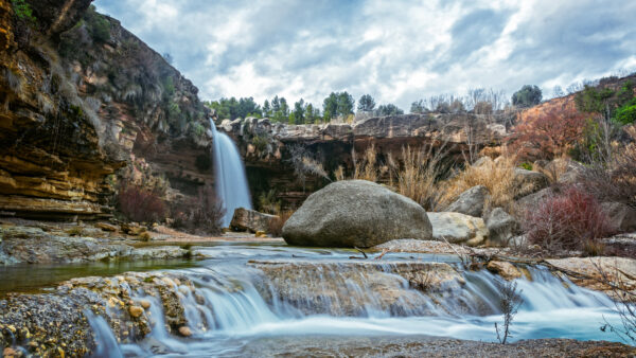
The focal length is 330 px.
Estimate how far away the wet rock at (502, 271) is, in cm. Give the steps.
Edges: (488, 261), (520, 277)
True size: about 37.2 cm
Size in pixels = sqrt((520 - 488)^2 + (277 - 261)^2) = 36 px
Depth = focal length * true size / size in pixels = 330 * 37.2 / 36 = 341.0 cm
